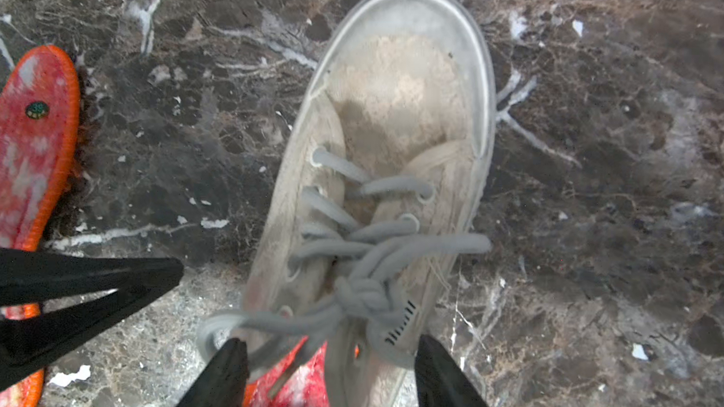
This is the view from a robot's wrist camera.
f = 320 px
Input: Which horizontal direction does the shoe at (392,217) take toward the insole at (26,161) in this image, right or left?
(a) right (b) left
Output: b
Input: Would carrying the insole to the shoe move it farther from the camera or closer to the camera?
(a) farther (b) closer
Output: b
